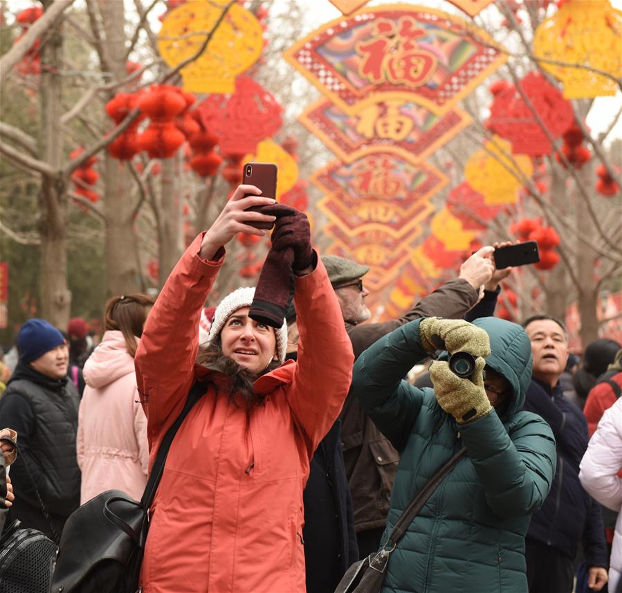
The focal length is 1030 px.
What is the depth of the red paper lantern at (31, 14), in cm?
1032.8
